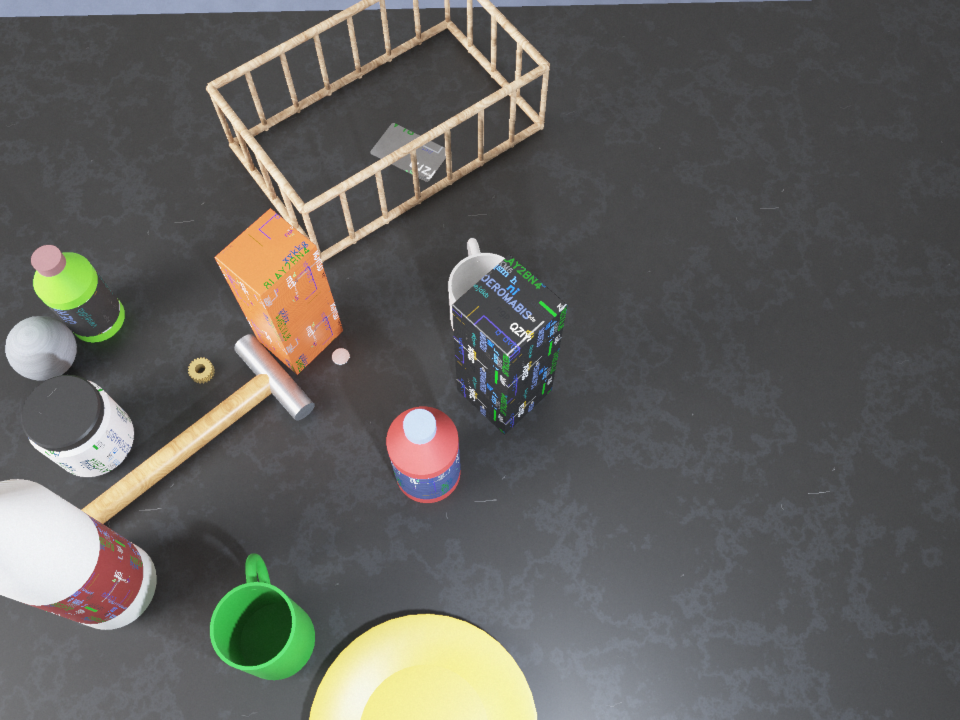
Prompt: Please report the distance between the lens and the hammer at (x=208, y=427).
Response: 99.4 cm.

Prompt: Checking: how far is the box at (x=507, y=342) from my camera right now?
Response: 82.8 cm.

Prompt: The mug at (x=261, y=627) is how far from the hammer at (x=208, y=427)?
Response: 21.6 cm.

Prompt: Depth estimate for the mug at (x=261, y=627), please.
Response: 93.1 cm.

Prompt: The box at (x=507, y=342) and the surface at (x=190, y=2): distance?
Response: 196.8 cm.

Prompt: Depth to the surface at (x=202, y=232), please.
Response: 111.8 cm.

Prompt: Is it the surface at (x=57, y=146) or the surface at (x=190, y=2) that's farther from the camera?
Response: The surface at (x=190, y=2).

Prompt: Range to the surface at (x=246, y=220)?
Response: 112.4 cm.

